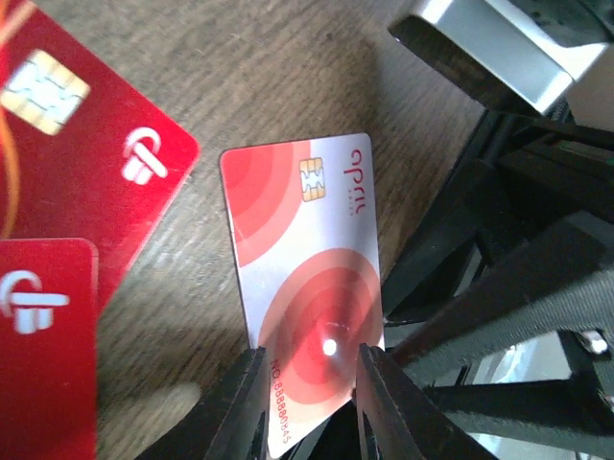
> Please say distance from gripper finger tip until the red card seen at (48, 275).
6.2 cm
